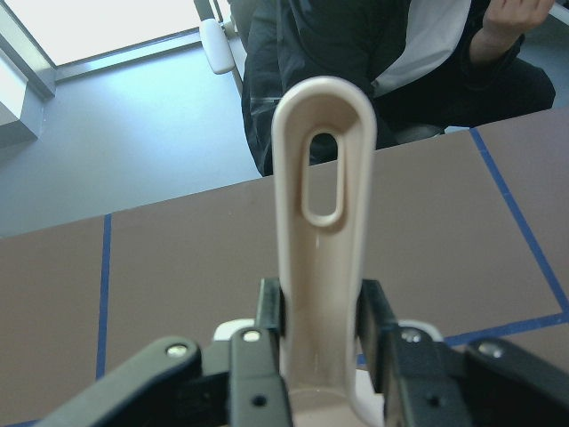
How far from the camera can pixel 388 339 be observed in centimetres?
11.1

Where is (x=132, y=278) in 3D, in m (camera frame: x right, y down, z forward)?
(-0.182, 0.078, 0.480)

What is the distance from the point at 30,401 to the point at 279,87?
28.23 inches

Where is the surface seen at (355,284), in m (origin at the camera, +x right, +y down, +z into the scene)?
(0.023, 0.025, 0.140)

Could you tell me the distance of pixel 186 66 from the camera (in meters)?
2.01

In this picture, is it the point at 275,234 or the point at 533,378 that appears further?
the point at 275,234

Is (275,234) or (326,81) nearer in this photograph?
(326,81)

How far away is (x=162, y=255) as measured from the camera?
0.49 m

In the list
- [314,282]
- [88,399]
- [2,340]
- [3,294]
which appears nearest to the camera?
[88,399]

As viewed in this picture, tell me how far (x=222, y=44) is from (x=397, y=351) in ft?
3.33

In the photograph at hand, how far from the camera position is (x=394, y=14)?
66.0cm

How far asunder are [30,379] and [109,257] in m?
0.15

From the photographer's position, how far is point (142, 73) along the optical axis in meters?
2.04

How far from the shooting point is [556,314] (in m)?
0.38

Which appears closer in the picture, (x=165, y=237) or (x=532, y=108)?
(x=165, y=237)

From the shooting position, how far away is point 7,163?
1852 mm

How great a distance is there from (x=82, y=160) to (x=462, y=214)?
5.653 ft

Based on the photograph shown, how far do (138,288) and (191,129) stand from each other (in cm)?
138.9

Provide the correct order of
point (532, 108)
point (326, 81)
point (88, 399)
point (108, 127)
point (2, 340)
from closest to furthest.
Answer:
1. point (88, 399)
2. point (326, 81)
3. point (2, 340)
4. point (532, 108)
5. point (108, 127)

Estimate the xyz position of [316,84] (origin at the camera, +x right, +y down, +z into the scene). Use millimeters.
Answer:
(8, -37, 118)

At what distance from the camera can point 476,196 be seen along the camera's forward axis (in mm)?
462

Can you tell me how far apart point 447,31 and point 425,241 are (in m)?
0.50

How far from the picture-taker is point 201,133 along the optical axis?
68.58 inches
